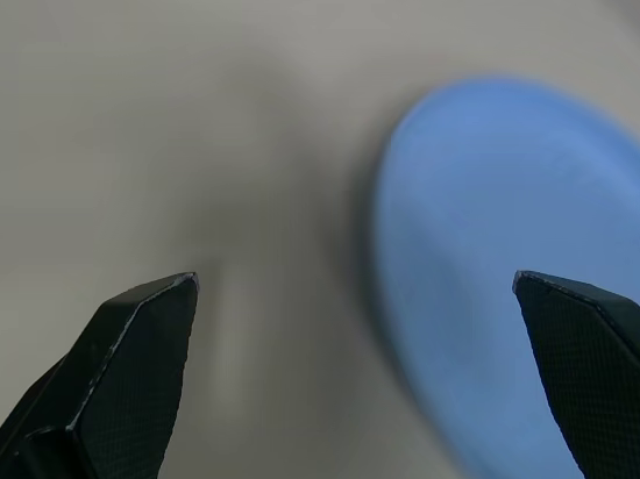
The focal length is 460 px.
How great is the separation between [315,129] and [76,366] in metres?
0.13

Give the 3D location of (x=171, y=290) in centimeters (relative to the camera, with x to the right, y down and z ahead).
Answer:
(-2.9, 1.0, 8.8)

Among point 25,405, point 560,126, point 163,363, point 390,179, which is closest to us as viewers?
point 25,405

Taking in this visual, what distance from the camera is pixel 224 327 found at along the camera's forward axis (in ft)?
0.42

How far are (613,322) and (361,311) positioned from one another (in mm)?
81

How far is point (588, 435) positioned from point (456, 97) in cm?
15.1

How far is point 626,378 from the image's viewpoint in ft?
0.22

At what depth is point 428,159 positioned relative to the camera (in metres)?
0.18

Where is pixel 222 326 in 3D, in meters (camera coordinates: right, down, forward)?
(-0.027, 0.024, 0.127)

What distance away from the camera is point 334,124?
0.589 ft

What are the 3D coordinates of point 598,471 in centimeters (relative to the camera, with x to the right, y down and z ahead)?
(4.4, 3.7, 7.2)

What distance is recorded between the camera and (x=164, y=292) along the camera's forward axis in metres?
0.09

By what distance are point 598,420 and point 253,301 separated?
0.293ft

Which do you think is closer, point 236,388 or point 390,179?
point 236,388

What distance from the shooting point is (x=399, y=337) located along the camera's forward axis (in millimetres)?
139

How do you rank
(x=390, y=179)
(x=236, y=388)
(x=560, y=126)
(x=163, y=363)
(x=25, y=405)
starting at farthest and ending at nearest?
(x=560, y=126), (x=390, y=179), (x=236, y=388), (x=163, y=363), (x=25, y=405)

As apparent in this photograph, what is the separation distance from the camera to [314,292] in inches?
5.61

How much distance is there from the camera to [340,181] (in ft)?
0.55

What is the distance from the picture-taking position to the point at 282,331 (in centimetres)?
13.3

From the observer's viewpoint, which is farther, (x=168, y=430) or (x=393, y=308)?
(x=393, y=308)

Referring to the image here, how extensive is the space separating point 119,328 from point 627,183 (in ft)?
0.83

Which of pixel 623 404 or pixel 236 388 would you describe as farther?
pixel 236 388
